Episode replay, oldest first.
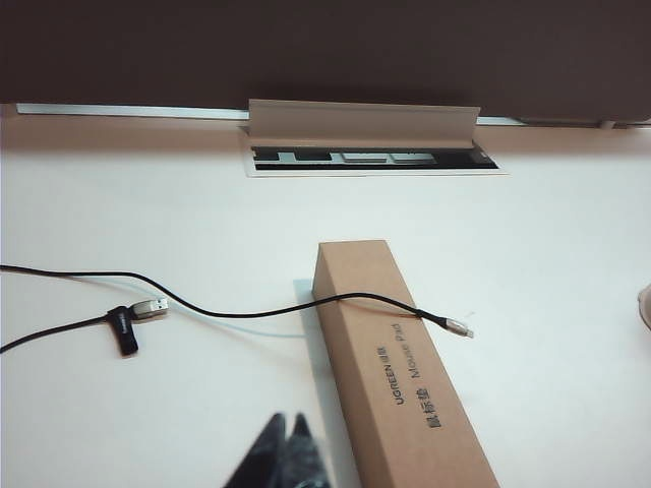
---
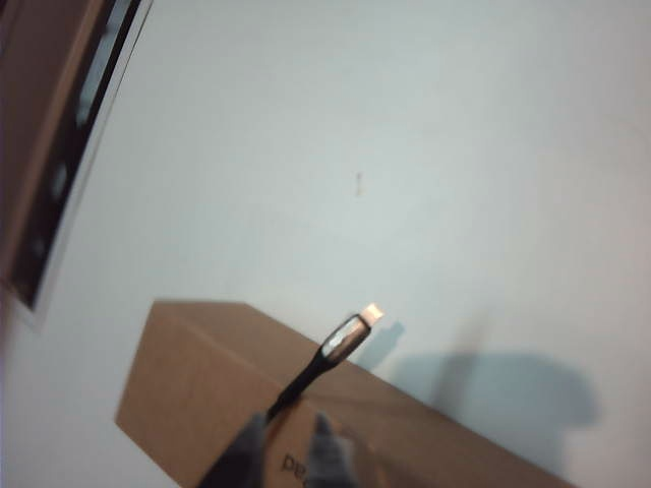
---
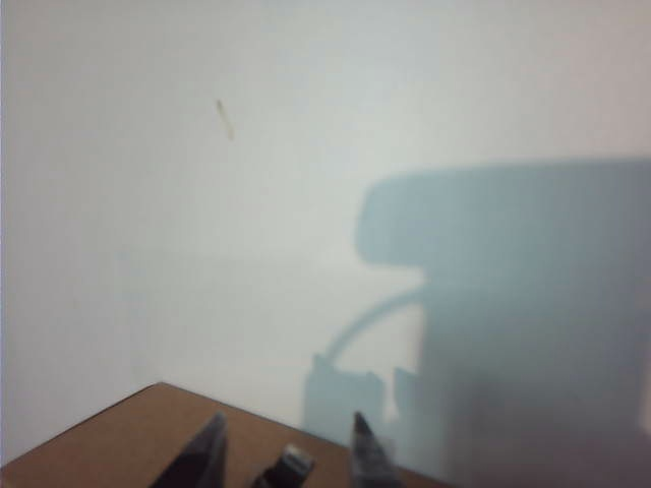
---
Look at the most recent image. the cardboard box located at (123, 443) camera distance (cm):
15.0
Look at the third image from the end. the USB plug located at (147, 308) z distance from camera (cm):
41.0
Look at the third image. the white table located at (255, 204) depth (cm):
15.2
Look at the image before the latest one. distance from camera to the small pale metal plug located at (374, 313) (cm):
18.2
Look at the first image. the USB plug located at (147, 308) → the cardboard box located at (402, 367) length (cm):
22.9
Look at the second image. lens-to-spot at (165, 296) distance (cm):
32.0
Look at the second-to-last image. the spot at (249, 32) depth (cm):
32.4
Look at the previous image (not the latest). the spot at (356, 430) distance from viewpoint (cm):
16.1
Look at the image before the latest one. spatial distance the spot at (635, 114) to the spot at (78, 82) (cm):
43.3
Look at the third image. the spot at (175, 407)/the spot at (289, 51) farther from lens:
spot at (175, 407)
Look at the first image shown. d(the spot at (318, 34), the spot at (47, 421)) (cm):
54.1
